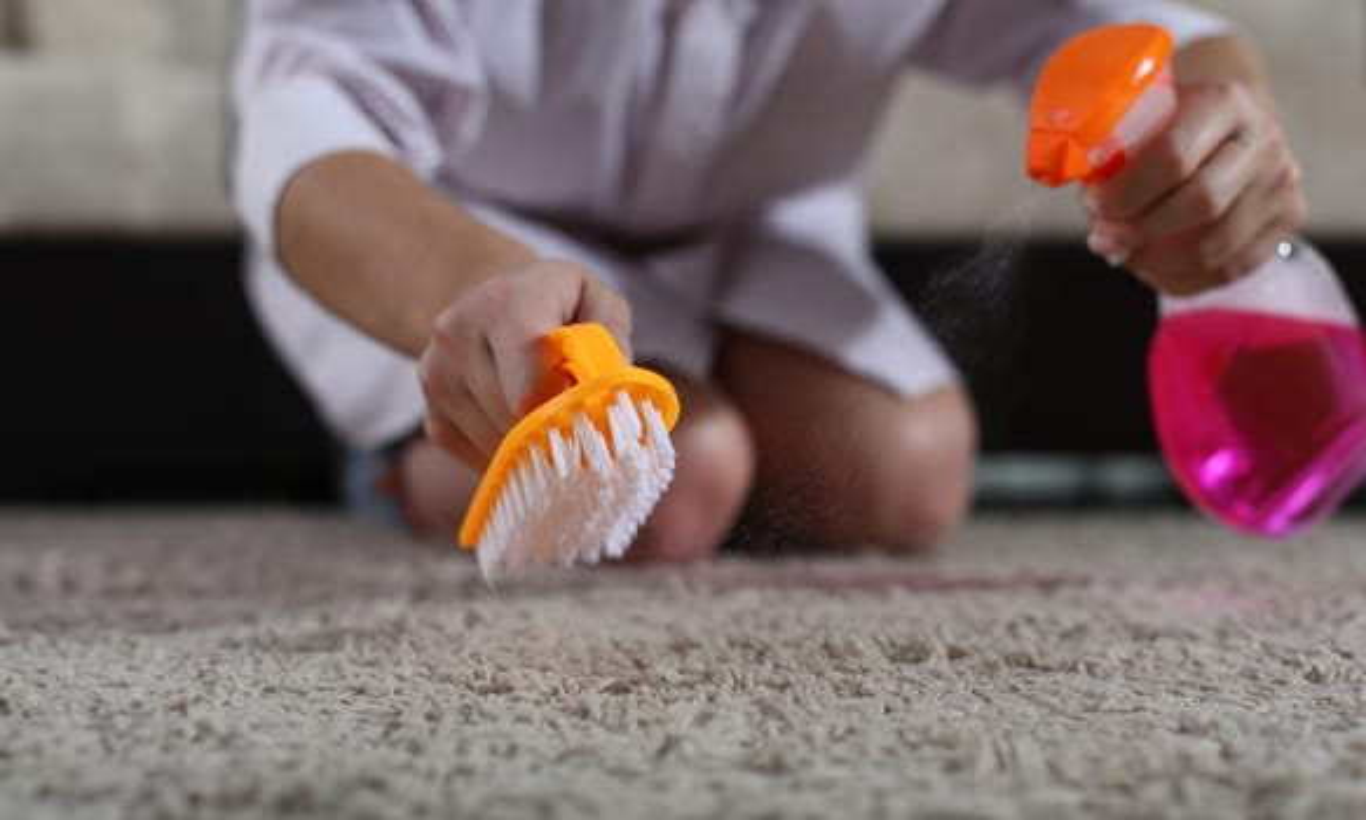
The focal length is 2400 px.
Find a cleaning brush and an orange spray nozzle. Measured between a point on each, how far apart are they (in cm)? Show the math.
Cleaning brush: at (575, 462), depth: about 98.3 cm
Orange spray nozzle: at (1090, 99), depth: about 109.0 cm
Gap in the image plane: about 28.1 cm
Depth gap = 109.0 - 98.3 = 10.7 cm
Total distance = sqrt(gap in the image plane^2 + depth gap^2) = sqrt(28.1^2 + 10.7^2) = 30.1 cm
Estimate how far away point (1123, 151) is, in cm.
111.3
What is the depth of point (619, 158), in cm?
154.4
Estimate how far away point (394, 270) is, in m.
1.15
